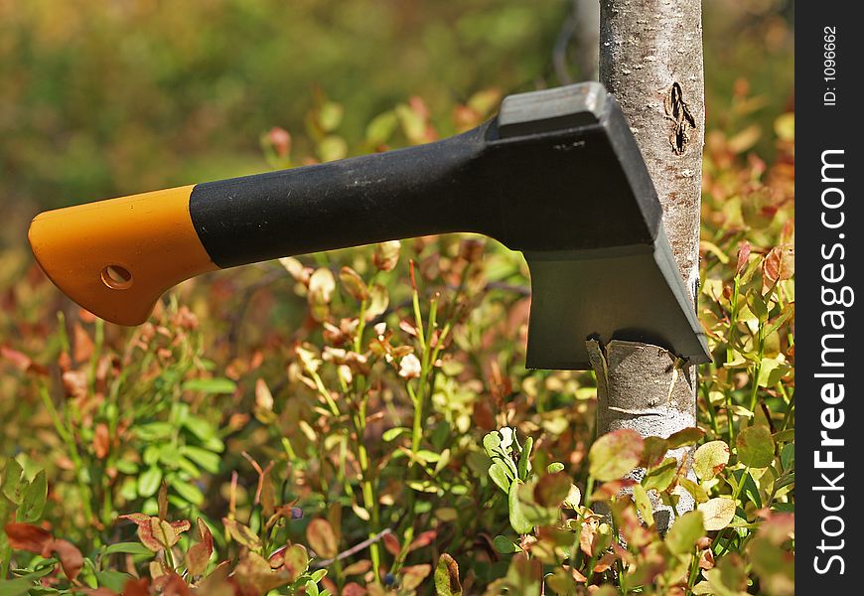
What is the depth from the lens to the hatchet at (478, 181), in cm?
99.8
